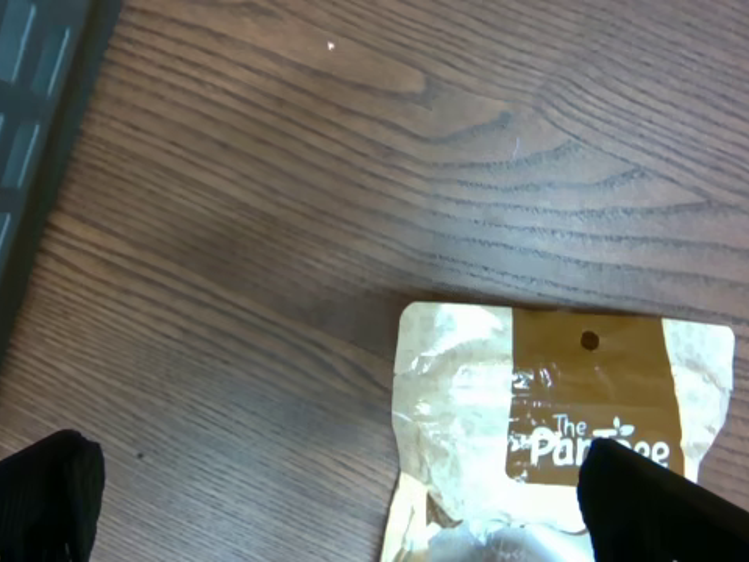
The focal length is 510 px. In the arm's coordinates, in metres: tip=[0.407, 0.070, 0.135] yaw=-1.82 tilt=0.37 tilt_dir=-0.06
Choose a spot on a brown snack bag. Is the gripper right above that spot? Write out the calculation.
Brown snack bag: at (525, 383)
Spot straight below the gripper: (354, 326)
Offset right in the picture ~ 0.066 m
Offset up in the picture ~ -0.012 m
Picture right, in the arm's axes = (cos(yaw), sin(yaw)) = (cos(-1.82), sin(-1.82)) = (-0.247, -0.969)
Picture up, in the arm's axes = (-sin(yaw), cos(yaw)) = (0.969, -0.247)
Move = offset right * picture right + offset up * picture up = 0.066 * (-0.247, -0.969) + (-0.012) * (0.969, -0.247) = (-0.028, -0.061) m
Target = tip + move = (0.407, 0.070) + (-0.028, -0.061) = (0.379, 0.009) m
Distance to move = sqrt((-0.028)**2 + (-0.061)**2) = 0.067 m
Lined up (within 0.02 m)? 0.067 >= 0.02, so no
